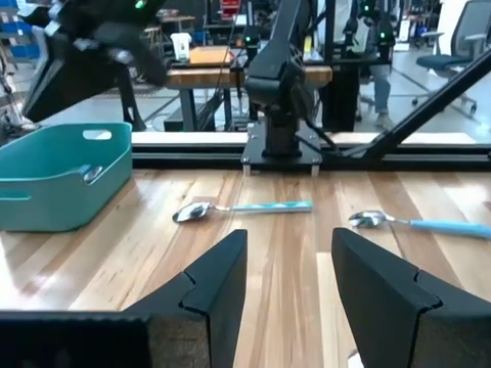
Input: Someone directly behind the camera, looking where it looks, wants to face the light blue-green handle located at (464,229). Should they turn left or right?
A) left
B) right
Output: B) right
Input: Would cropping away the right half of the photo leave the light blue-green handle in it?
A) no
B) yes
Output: A) no
